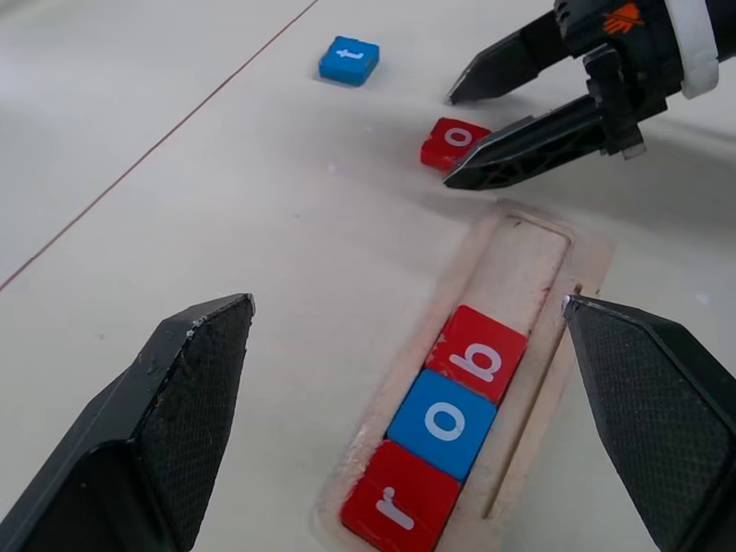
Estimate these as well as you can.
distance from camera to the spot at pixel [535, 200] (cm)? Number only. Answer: 22.7
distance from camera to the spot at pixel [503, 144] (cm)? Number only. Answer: 20.0
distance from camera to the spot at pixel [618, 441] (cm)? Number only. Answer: 8.2
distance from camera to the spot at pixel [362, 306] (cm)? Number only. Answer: 20.0
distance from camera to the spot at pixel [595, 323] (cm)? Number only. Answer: 9.1
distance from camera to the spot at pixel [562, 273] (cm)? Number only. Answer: 20.3
